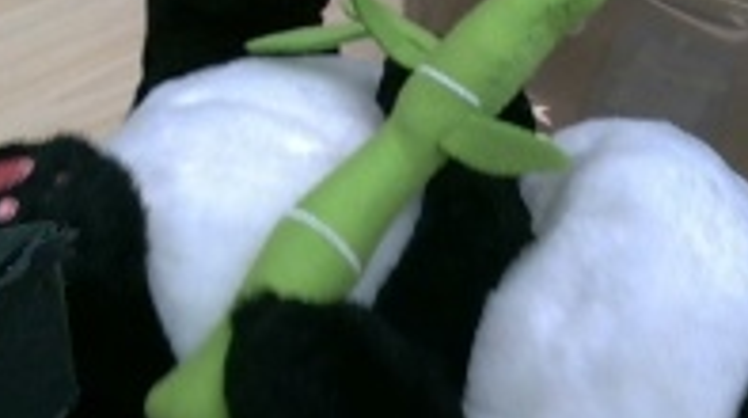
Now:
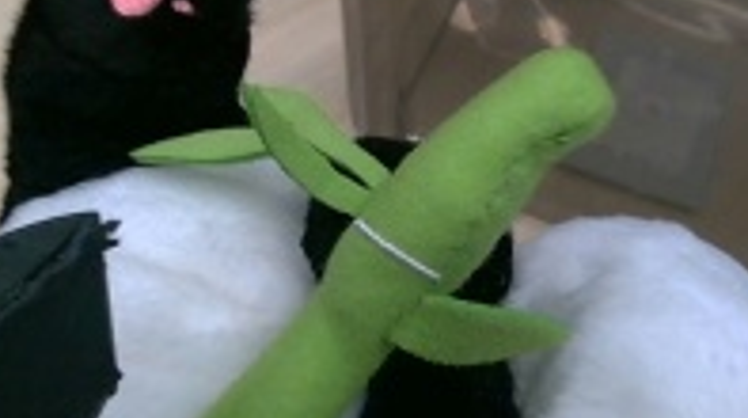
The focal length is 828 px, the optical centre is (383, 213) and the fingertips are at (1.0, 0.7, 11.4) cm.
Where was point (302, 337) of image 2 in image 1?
[377, 146]
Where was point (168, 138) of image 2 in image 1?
[276, 32]
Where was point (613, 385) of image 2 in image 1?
[604, 198]
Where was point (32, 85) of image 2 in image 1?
out of view
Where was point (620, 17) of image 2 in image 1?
[641, 7]
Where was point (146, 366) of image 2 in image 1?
[256, 172]
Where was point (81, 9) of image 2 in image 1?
out of view
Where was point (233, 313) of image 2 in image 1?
[324, 143]
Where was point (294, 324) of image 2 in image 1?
[370, 142]
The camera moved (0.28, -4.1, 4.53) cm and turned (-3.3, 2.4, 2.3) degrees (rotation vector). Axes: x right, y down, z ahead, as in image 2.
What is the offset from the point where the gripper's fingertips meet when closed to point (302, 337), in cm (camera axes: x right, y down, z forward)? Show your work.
Match in image 1: (377, 146)
Lens distortion: small
Without the rotation = (377, 146) rotated by (3.3, -2.4, -2.3) degrees = (338, 99)
Shift in y = 99 - 337 = -238 px
Pixels from centre = 99 - 213 = -114 px
Depth = (focal length * move down - pixels from centre * move ahead) / shift = (828 * (-4.1) - (-114) * 4.53) / (-238) = (-3394.8 - (-516.42)) / (-238) = -2878.38 / (-238) = 12.1 cm
Right of the camera = (x - centre x) * depth / focal length = (302 - 383) * 12.1 / 828 = -1.2 cm
Down from the camera = (y - centre y) * depth / focal length = (337 - 213) * 12.1 / 828 = 1.8 cm
From the fingertips = (right, down, depth) - fingertips = (-1.2, 1.8, 12.1) - (1.0, 0.7, 11.4) = (-2.2, 1.1, 0.7) cm
Would closing now pinch that exact spot? maybe
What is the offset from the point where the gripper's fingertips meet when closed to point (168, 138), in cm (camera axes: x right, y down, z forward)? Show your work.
Match in image 1: (276, 32)
Lens distortion: small
Without the rotation = (276, 32) rotated by (3.3, -2.4, -2.3) degrees = (230, -15)
Shift in y = -15 - 138 = -153 px
Pixels from centre = -15 - 213 = -228 px
Depth = (focal length * move down - pixels from centre * move ahead) / shift = (828 * (-4.1) - (-228) * 4.53) / (-153) = (-3394.8 - (-1032.84)) / (-153) = -2361.96 / (-153) = 15.4 cm
Right of the camera = (x - centre x) * depth / focal length = (168 - 383) * 15.4 / 828 = -4.0 cm
Down from the camera = (y - centre y) * depth / focal length = (138 - 213) * 15.4 / 828 = -1.4 cm
From the fingertips = (right, down, depth) - fingertips = (-4.0, -1.4, 15.4) - (1.0, 0.7, 11.4) = (-5.0, -2.1, 4.0) cm
Would closing now pinch that exact spot? no
